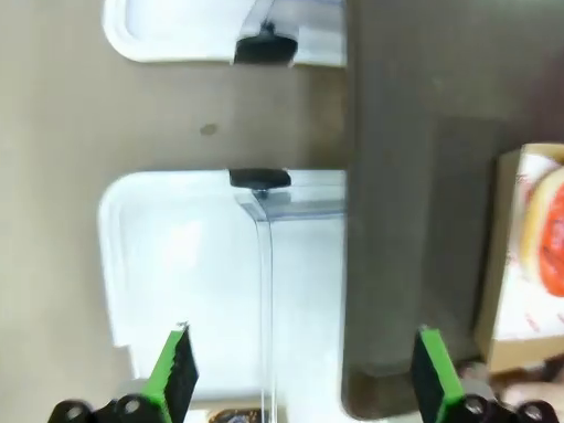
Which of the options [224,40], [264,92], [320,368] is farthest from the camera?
[320,368]

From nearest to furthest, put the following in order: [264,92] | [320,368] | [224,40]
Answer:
[224,40] < [264,92] < [320,368]

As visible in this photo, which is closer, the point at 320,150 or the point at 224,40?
the point at 224,40

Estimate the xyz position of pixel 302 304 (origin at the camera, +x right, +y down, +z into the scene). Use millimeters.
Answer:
(23, 103, 434)

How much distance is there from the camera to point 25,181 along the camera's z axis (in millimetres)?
364

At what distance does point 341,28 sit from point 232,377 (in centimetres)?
40.5

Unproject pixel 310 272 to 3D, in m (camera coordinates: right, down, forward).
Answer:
(0.031, 0.066, 0.428)

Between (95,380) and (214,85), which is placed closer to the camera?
(214,85)

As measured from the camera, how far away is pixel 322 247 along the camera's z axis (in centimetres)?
42.6

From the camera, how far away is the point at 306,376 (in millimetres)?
453

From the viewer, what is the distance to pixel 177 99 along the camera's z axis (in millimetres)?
378

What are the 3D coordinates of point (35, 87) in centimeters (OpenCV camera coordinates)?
(-25.7, -13.1, 34.9)

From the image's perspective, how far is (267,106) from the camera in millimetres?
393

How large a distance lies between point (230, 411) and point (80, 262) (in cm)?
23.8

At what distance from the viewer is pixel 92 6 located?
343 mm

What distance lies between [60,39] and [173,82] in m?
0.136

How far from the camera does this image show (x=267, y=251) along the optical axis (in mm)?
416

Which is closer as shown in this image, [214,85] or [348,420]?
[214,85]

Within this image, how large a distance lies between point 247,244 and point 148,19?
9.89 inches

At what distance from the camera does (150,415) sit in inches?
3.43

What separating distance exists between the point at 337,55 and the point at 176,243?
0.247 metres

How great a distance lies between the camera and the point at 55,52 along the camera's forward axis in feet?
1.135

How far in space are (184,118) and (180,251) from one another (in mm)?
134
